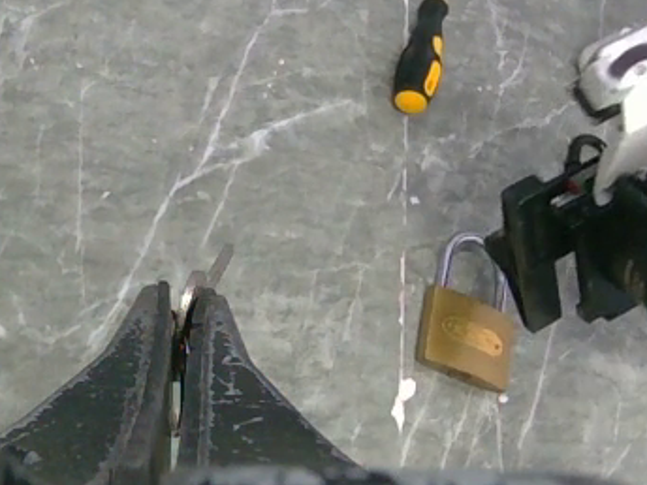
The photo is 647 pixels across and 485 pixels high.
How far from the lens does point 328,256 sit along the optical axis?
0.503 m

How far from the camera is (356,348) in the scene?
0.498 m

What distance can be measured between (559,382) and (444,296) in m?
0.117

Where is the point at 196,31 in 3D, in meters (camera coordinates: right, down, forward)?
(-0.079, -0.130, 0.490)

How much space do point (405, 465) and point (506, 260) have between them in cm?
13.9

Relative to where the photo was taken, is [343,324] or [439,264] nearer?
[343,324]

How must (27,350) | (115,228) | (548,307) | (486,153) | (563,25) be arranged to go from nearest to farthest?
(27,350), (115,228), (548,307), (486,153), (563,25)

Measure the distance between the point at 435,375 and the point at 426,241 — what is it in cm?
8.7

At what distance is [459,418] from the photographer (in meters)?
0.529

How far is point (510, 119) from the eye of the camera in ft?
2.067

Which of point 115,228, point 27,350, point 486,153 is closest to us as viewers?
point 27,350

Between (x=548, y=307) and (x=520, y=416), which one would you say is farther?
(x=520, y=416)

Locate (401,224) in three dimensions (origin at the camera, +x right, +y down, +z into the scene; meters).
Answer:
(0.049, -0.012, 0.542)

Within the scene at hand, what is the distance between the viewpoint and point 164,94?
466 mm

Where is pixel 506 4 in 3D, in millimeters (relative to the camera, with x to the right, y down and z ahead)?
(145, -191, 665)

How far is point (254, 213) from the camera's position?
18.94 inches

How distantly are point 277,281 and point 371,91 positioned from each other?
16.0 cm

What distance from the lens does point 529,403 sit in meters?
0.565

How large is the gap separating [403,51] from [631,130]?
8.28 inches

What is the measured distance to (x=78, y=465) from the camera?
0.236 ft

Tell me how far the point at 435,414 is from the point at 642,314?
22.8cm

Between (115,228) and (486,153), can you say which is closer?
(115,228)

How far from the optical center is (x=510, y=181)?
0.611 meters
